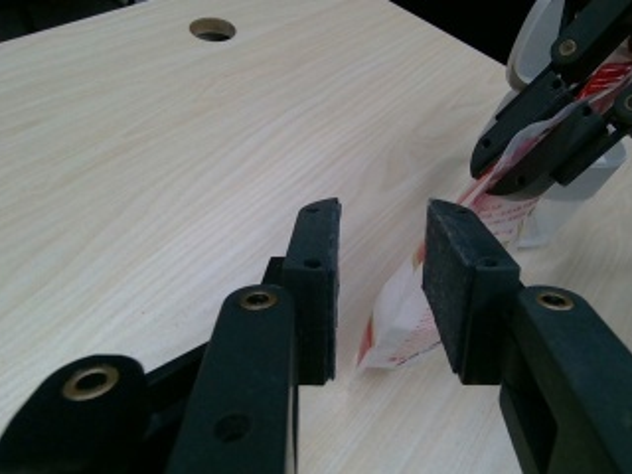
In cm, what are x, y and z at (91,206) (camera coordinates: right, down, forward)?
(-16.1, -2.2, 32.4)

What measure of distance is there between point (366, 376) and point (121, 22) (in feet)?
1.43

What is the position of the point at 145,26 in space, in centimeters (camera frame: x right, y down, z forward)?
(-17.8, -22.2, 46.7)

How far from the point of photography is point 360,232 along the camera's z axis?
341 millimetres

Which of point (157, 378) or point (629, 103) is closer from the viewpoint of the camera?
point (157, 378)

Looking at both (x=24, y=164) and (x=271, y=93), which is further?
(x=271, y=93)

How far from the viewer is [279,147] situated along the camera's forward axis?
1.263ft

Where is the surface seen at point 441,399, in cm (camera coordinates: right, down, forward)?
(8.1, 10.5, 26.9)

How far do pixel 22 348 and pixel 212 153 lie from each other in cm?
19.2

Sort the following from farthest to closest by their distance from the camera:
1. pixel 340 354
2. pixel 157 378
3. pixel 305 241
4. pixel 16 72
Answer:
pixel 16 72 → pixel 340 354 → pixel 305 241 → pixel 157 378

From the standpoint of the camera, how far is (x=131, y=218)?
322 millimetres

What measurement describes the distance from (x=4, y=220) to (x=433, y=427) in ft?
1.03

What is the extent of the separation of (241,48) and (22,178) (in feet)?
0.82

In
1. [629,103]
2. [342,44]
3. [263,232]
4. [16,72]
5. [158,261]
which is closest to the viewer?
[629,103]

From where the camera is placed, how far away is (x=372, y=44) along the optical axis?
51.1 centimetres

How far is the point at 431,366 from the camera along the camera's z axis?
281 millimetres

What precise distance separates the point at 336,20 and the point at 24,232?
41.3 cm

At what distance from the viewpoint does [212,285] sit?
29.8 cm

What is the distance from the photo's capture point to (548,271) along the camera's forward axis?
341mm

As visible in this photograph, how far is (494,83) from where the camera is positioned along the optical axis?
50.0 cm

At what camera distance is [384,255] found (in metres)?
0.33

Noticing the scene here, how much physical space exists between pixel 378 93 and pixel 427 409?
0.32 metres

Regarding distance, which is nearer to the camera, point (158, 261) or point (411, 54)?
point (158, 261)
